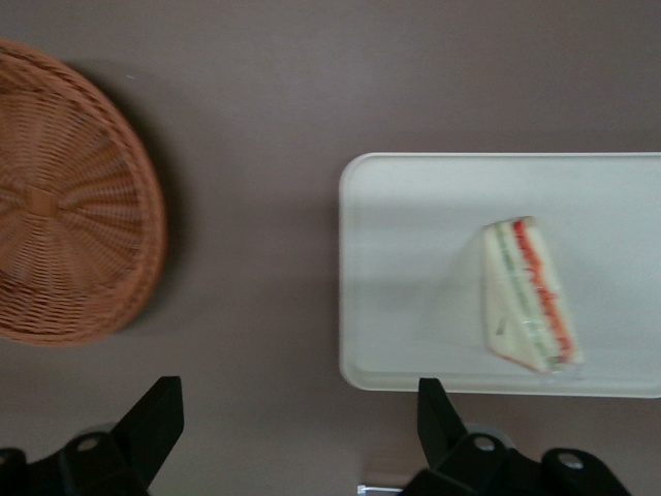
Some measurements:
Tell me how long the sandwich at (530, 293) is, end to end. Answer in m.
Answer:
0.148 m
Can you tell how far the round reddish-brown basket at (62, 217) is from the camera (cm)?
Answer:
41.8 cm
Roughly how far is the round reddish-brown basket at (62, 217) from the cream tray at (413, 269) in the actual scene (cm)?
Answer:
37.3 cm
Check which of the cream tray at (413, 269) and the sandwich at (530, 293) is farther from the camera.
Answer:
the cream tray
